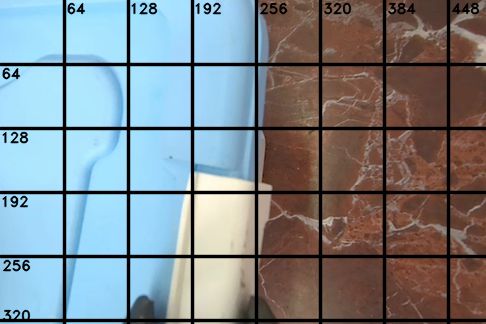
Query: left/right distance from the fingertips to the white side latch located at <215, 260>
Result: right by 0.006 m
